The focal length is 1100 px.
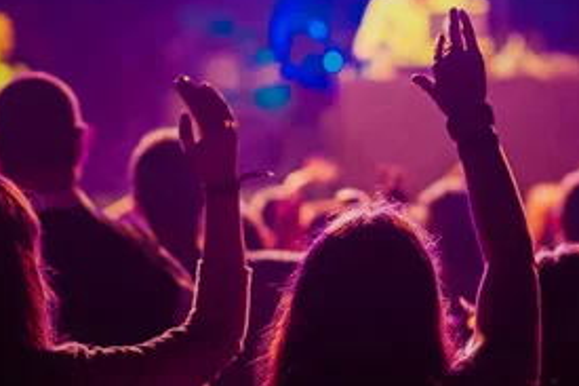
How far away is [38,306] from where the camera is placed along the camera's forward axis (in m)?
2.11

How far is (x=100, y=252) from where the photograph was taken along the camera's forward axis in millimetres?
3199

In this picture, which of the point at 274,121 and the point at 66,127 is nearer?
the point at 66,127

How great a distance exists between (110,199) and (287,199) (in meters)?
6.50

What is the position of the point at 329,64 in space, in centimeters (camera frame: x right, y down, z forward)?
(34, -109, 931)

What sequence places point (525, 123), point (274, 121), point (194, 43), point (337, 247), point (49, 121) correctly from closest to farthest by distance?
point (337, 247)
point (49, 121)
point (525, 123)
point (274, 121)
point (194, 43)

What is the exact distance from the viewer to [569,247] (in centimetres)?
251

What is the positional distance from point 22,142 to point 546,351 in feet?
5.50

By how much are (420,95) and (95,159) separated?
6.02 m

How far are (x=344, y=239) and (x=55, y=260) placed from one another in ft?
4.58

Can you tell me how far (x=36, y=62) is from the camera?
13.4m

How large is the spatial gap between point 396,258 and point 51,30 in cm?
1200

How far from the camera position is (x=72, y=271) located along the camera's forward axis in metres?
3.17

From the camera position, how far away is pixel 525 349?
200 centimetres

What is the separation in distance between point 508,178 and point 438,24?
7026 millimetres

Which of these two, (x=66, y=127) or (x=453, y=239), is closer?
(x=66, y=127)

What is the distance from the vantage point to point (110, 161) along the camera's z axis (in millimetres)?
13186

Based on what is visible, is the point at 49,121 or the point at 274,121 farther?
the point at 274,121

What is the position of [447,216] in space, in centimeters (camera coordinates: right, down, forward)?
(59, 9, 406)

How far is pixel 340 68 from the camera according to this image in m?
9.14

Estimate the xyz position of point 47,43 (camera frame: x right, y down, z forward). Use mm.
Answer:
(-2874, -1784, 13413)

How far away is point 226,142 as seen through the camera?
2249 millimetres

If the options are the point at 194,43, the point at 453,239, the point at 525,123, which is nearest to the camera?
the point at 453,239
